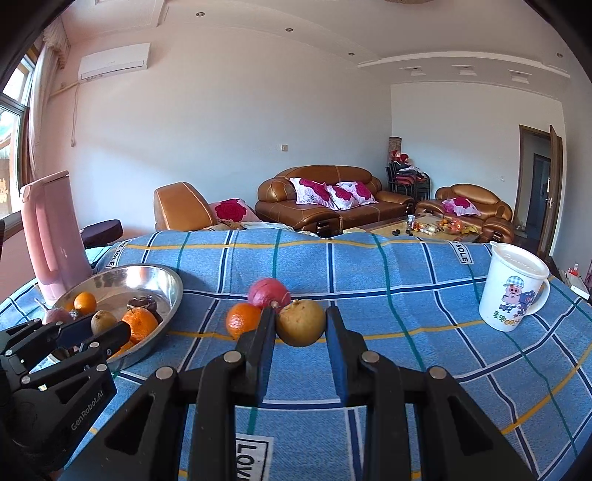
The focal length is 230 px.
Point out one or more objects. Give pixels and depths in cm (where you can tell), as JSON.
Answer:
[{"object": "sofa", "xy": [333, 207]}, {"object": "woven checked cloth", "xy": [407, 296], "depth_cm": 28.4}]

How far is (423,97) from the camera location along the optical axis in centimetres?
301.1

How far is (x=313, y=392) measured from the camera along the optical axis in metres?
0.17

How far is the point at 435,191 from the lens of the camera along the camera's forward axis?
340.8cm

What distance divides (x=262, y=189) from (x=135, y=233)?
1518 millimetres

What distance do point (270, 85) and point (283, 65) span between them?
403 millimetres

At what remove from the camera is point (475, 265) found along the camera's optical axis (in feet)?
0.97

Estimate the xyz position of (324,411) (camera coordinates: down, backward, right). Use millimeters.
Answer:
(126, -150, 20)

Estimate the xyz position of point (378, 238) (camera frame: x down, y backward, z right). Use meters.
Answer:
(-0.025, -0.348, 0.127)

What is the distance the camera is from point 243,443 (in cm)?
12.0

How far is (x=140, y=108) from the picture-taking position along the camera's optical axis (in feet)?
4.92

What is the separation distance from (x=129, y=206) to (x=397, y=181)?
12.702 ft

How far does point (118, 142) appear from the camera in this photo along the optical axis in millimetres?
1506

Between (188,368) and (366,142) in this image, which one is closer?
(188,368)

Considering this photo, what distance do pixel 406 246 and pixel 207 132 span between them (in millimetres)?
2444

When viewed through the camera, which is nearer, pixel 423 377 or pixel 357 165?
pixel 423 377

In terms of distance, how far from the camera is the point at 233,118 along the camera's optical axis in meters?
2.15

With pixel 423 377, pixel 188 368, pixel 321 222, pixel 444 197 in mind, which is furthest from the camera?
pixel 444 197
